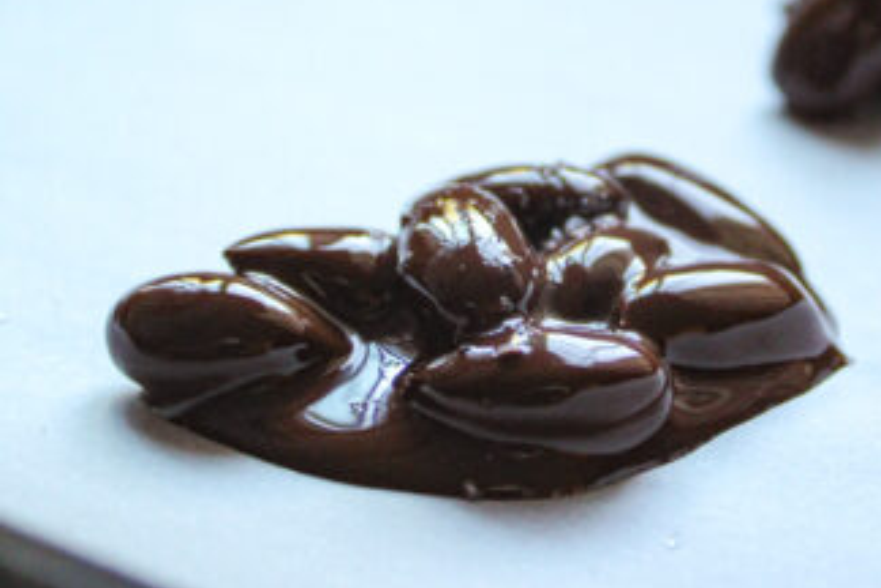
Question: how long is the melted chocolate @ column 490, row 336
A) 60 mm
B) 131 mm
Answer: A)

